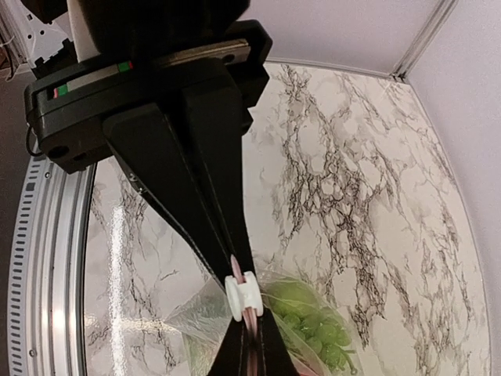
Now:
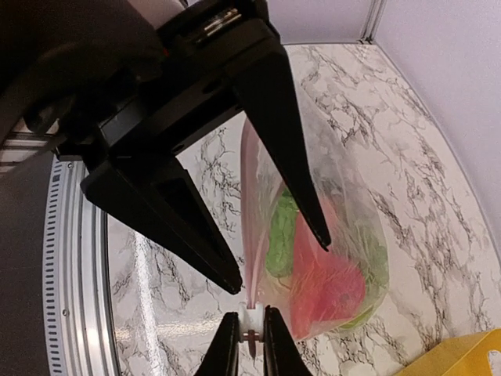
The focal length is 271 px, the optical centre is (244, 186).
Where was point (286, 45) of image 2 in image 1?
[318, 68]
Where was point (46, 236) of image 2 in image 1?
[13, 258]
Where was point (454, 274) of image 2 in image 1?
[448, 353]
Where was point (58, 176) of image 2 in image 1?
[33, 185]
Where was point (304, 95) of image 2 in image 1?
[331, 136]
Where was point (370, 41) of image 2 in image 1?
[403, 79]
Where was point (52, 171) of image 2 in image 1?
[26, 175]
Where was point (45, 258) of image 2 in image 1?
[11, 284]
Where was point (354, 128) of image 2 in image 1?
[380, 185]
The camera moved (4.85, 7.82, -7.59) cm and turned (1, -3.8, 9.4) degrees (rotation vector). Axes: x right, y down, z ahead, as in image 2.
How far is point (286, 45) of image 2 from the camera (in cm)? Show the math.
In image 1: (318, 68)
Lens distortion: too large to triangulate
Estimated depth ≈ 62.1 cm
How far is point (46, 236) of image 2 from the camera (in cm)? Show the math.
In image 1: (13, 258)
Lens distortion: too large to triangulate
Estimated depth ≈ 39.1 cm
